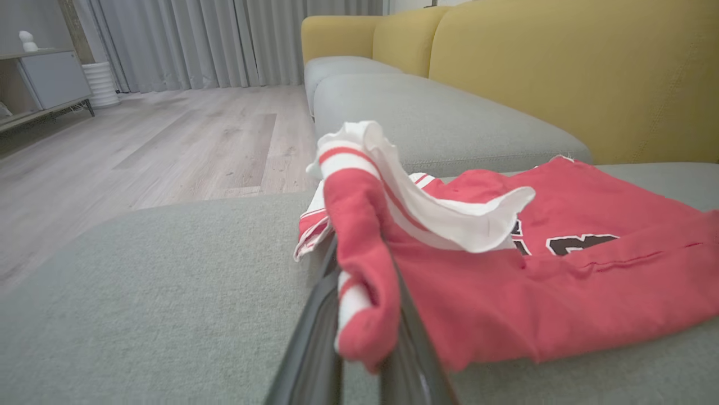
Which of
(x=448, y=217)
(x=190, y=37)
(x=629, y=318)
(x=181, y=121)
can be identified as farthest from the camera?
(x=190, y=37)

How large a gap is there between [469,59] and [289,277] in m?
1.22

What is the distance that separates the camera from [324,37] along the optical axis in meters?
2.35

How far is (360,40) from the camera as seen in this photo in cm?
237.2

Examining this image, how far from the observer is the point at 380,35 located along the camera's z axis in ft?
7.12

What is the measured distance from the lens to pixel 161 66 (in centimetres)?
286.4

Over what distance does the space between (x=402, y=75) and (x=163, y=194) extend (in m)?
1.16

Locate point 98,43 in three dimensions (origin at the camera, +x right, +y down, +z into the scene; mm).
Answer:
(-2615, -1719, 2596)

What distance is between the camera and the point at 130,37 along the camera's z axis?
2666mm

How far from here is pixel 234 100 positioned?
8.224 feet

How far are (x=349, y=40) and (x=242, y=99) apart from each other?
1.11 meters

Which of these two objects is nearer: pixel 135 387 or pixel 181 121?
pixel 135 387

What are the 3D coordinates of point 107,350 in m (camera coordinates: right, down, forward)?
(-0.153, 0.083, 0.160)

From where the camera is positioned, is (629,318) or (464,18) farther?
(464,18)

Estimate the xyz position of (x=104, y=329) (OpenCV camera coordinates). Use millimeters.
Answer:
(-167, 76, 173)

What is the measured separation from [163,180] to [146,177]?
0.324 ft

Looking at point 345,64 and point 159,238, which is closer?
point 159,238

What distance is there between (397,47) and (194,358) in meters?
2.06

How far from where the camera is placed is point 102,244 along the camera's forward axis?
0.850 feet

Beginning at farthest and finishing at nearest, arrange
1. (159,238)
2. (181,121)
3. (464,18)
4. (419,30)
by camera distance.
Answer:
1. (181,121)
2. (419,30)
3. (464,18)
4. (159,238)

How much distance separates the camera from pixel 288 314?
0.584 feet

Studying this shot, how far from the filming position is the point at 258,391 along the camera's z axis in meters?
0.14

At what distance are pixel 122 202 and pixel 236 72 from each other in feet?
8.54
